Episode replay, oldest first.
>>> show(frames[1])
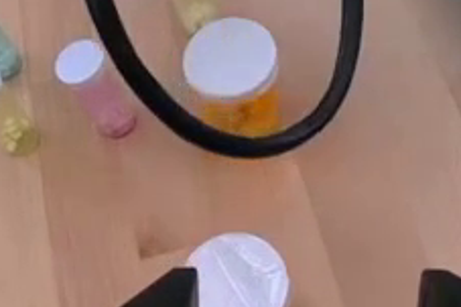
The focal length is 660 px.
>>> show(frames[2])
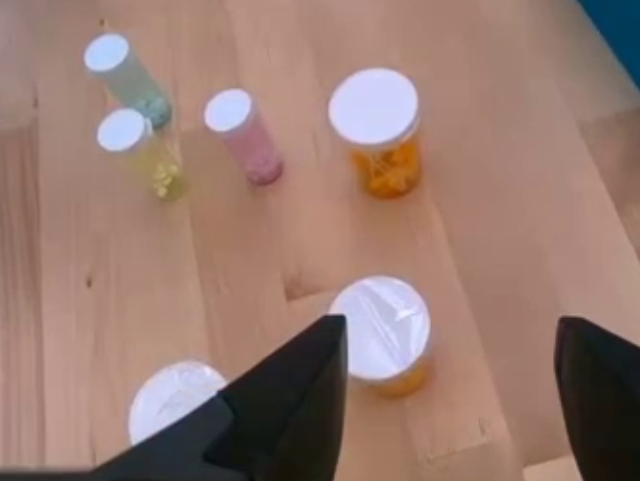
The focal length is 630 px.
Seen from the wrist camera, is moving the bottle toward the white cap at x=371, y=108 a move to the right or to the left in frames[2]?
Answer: right
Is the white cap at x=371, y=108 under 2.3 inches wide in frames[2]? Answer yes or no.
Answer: yes
